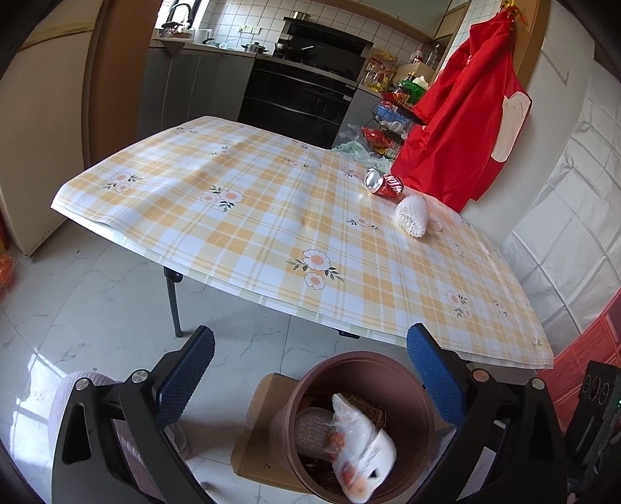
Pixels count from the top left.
What is the distance between the camera and the surface at (x=380, y=302)? 0.305 m.
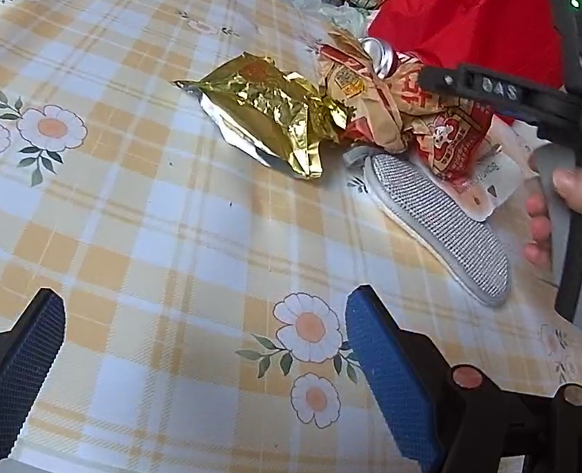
What is the distance between the camera and the surface at (x=432, y=286)? 0.284 m.
